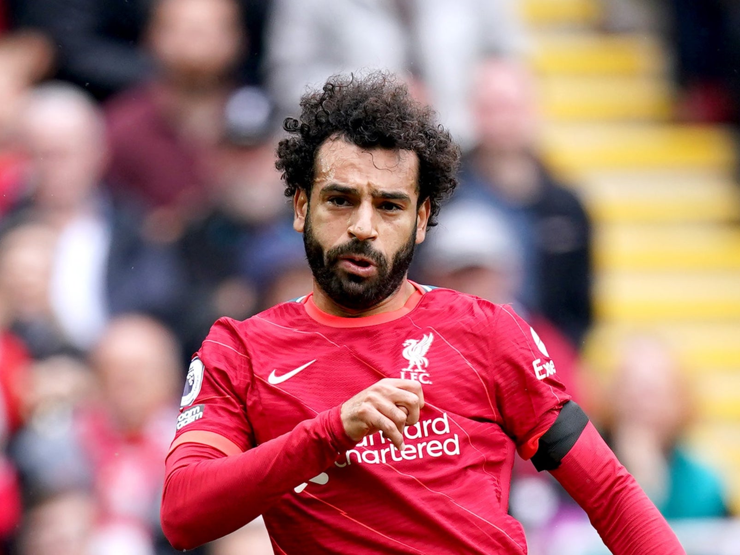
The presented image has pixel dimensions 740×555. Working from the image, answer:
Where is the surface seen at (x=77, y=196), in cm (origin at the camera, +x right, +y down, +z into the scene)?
(-155, -43, 1276)

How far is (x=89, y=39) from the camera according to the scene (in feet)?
44.2

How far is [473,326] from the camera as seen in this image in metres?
6.06

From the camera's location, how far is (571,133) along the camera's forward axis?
16594 mm

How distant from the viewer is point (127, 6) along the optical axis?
13.6 m

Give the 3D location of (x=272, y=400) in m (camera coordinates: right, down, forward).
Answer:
(-0.24, 0.30, 5.87)

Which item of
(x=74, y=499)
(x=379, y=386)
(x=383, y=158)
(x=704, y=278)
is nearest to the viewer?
(x=379, y=386)

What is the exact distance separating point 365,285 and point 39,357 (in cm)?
666

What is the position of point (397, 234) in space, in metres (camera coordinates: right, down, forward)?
(0.07, -0.11, 5.98)

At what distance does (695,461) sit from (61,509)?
3584 millimetres

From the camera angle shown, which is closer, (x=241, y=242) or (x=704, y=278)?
(x=241, y=242)

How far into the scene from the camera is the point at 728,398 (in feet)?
50.2

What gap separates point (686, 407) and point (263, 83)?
3061 millimetres

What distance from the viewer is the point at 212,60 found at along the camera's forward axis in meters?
13.6

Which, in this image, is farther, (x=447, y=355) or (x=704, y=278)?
(x=704, y=278)

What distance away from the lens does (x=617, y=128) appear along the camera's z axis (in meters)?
17.0

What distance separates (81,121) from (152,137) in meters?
0.42

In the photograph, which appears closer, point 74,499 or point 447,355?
point 447,355

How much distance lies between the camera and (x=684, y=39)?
16.4 metres

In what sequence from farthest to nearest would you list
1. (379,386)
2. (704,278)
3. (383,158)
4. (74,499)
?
1. (704,278)
2. (74,499)
3. (383,158)
4. (379,386)

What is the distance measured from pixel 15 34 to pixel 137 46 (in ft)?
2.24

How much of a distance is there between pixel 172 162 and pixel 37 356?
1477 mm

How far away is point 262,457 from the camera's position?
17.3 feet
